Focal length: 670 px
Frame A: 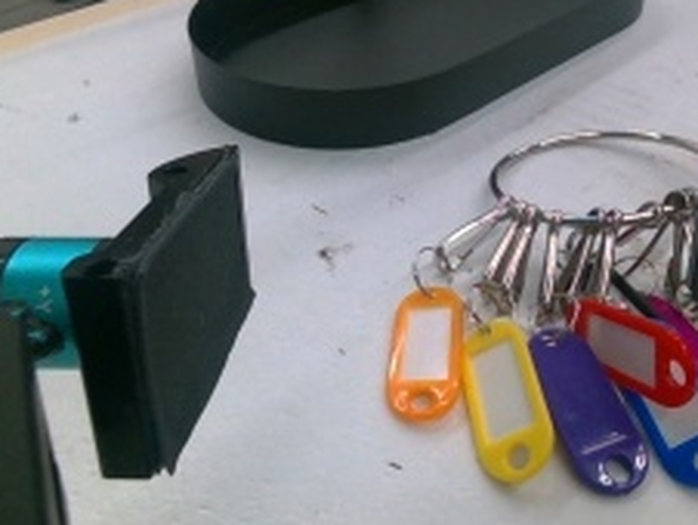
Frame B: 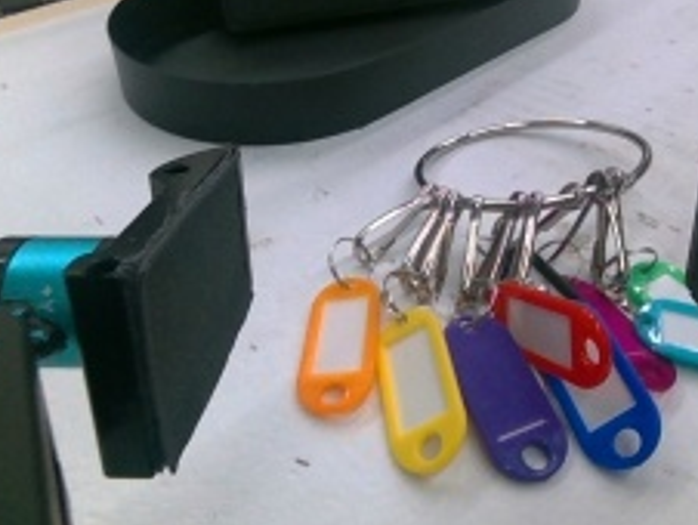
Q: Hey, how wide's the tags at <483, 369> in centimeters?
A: 2.0
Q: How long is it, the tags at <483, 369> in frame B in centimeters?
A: 4.8
